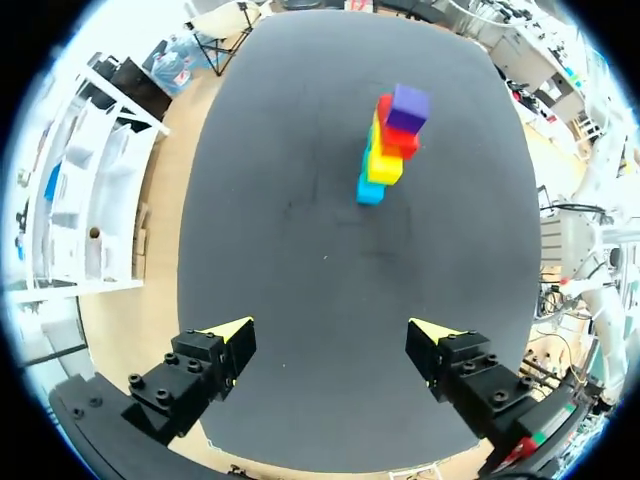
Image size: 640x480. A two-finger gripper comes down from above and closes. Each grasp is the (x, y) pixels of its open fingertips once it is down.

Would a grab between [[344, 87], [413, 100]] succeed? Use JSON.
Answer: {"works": false, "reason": "slips"}

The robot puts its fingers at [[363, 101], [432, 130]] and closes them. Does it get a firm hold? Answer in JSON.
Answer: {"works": true}

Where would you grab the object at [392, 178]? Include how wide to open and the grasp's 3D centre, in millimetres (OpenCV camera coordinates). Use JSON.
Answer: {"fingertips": [[361, 119], [434, 133]], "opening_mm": 76, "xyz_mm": [69, -117, 175]}

